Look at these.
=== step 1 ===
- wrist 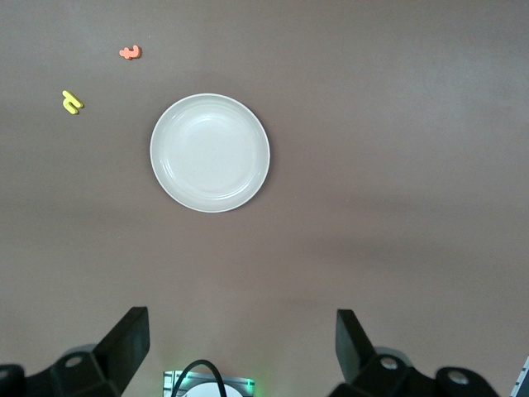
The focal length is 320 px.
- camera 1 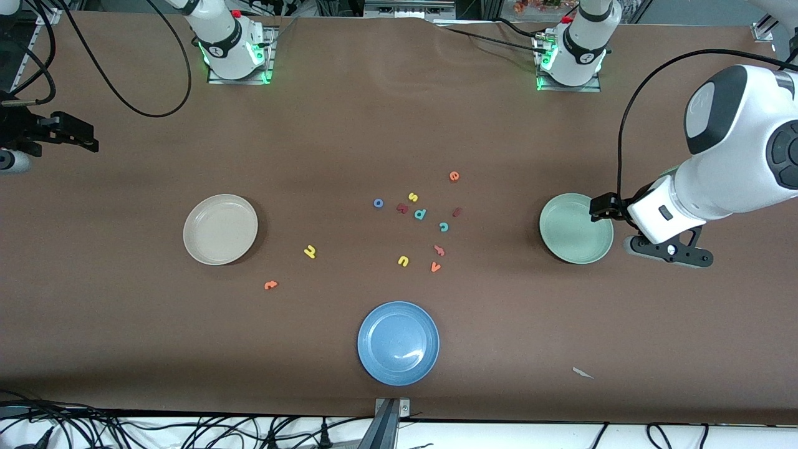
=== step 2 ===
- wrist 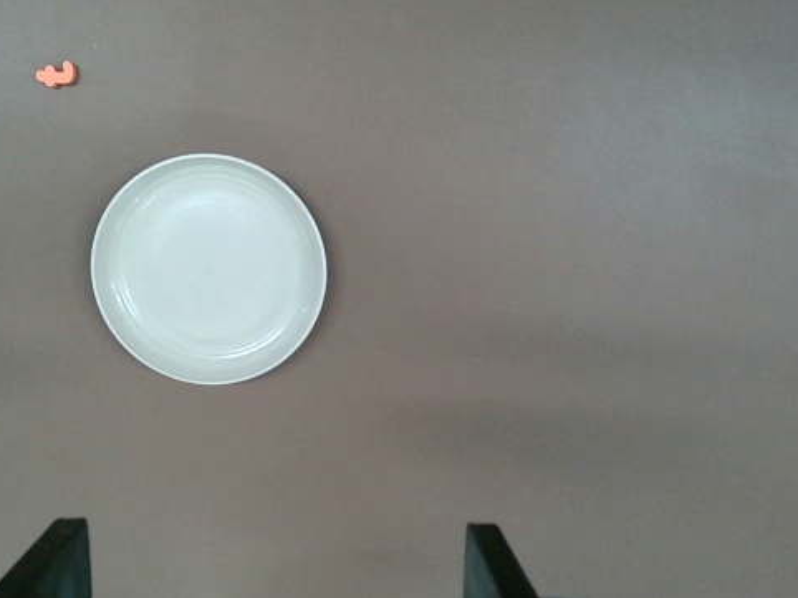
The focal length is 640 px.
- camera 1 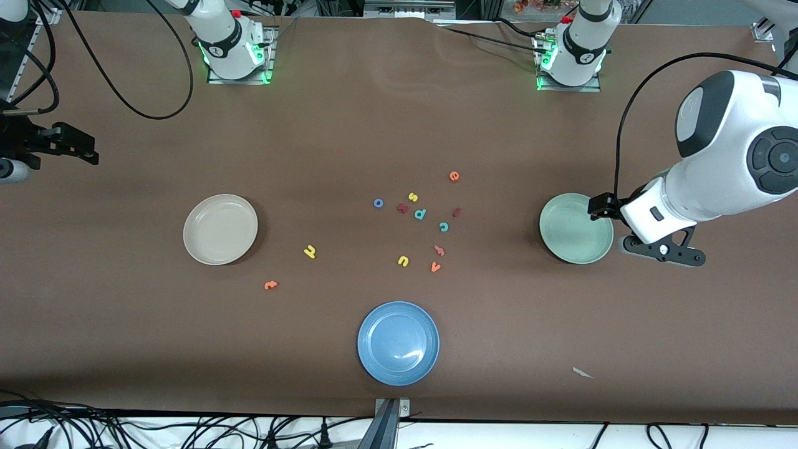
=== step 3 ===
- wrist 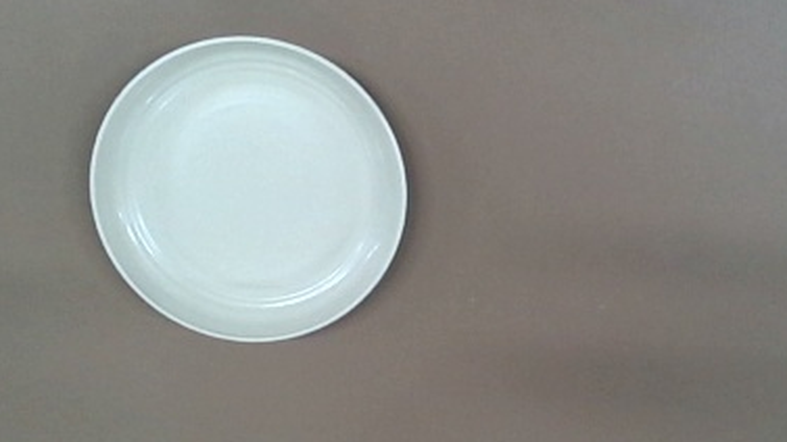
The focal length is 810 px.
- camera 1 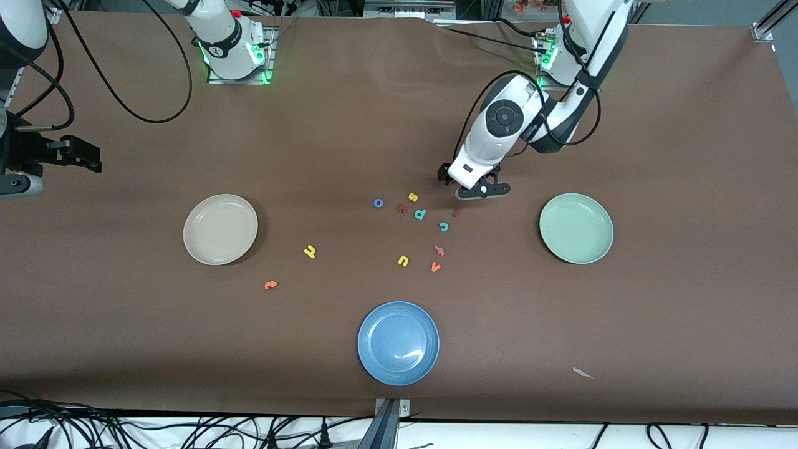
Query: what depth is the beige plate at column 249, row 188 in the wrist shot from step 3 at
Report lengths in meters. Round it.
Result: 0.53 meters
